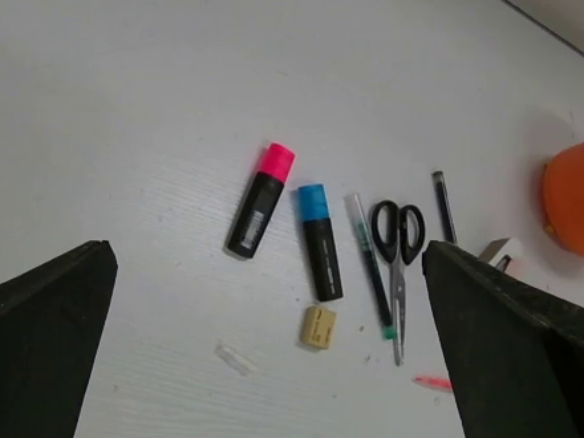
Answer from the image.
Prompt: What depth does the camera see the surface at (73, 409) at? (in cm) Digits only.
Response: 12.5

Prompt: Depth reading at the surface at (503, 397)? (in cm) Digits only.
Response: 10.0

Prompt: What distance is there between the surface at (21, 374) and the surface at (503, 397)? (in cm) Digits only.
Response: 9.2

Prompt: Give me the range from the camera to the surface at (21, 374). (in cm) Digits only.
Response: 10.0

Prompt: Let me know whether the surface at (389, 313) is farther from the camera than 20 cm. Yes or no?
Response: Yes

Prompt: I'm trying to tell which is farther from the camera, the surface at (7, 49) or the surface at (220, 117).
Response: surface at (220, 117)

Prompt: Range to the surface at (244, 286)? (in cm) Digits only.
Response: 43.4

